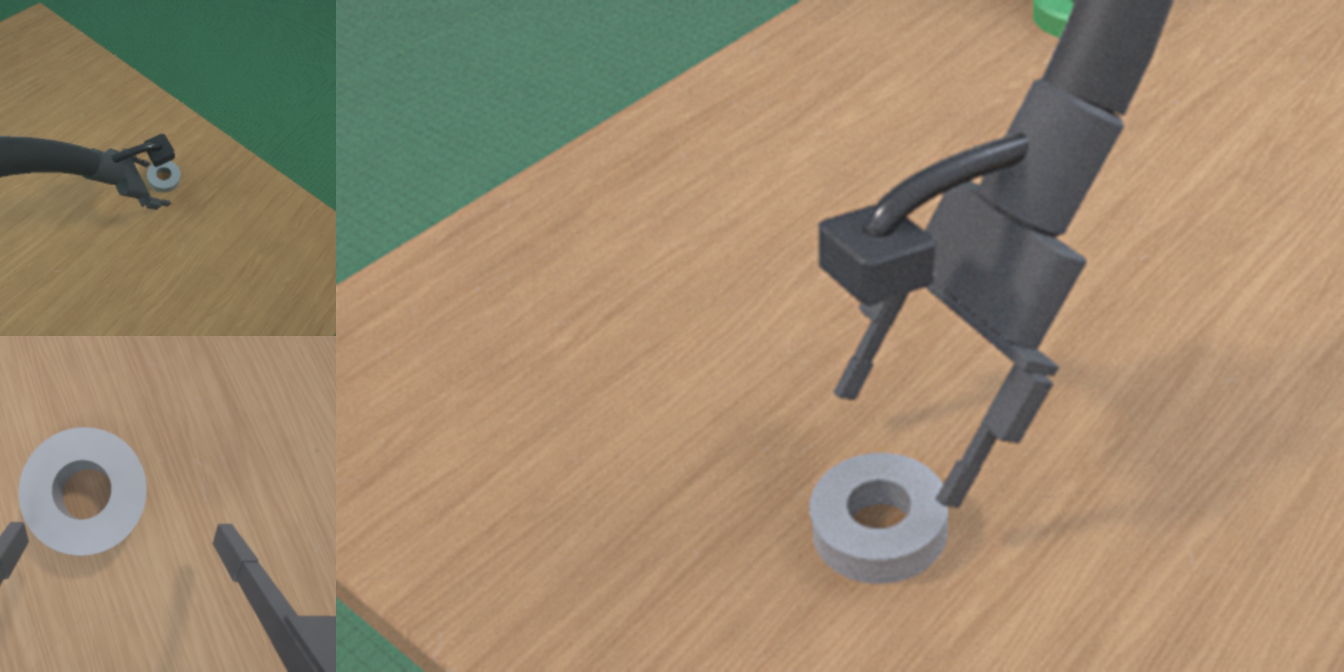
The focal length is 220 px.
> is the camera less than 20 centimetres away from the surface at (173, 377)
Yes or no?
Yes.
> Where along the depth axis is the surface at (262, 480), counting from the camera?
14.6 centimetres.
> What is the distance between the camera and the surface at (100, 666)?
11.9 centimetres.
